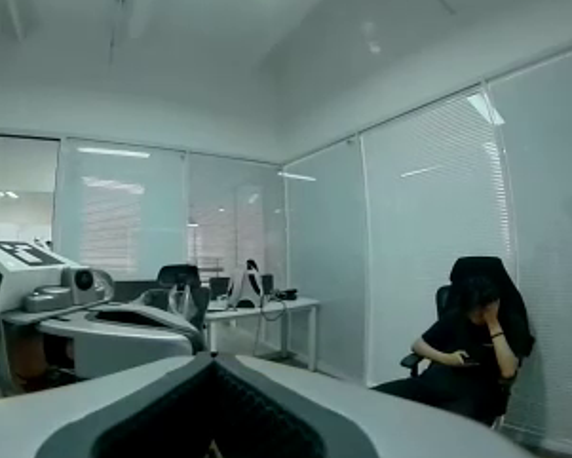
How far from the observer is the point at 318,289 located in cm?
296.6

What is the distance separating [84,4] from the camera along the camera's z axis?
173.8cm

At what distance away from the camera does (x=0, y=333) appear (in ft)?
0.41

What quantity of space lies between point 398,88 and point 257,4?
59.16 inches

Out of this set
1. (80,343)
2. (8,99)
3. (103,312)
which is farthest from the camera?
(8,99)

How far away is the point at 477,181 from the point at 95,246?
9.933 ft

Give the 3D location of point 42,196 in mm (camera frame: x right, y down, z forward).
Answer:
(-2068, -271, 1906)

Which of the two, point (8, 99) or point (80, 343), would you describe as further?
point (8, 99)

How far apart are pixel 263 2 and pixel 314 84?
0.99 m

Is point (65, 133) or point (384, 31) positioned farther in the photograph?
point (384, 31)

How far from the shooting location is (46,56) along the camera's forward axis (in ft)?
6.05

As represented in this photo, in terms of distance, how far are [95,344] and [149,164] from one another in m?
2.71

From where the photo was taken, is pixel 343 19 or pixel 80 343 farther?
pixel 343 19

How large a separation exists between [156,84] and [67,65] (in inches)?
36.11

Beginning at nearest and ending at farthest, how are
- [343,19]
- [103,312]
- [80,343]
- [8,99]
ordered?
[80,343] → [103,312] → [8,99] → [343,19]

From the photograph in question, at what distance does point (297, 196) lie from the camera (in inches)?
127.03

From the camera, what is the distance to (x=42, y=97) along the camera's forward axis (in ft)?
6.09

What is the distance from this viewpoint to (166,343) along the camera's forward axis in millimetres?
160

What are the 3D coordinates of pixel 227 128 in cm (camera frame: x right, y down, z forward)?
(-61.0, -109.7, 296.9)

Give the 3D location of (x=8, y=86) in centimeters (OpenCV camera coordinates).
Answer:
(-242.3, -131.2, 165.2)

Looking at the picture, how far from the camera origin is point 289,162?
3.31 metres

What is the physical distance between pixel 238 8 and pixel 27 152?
2392mm

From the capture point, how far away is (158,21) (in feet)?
7.23
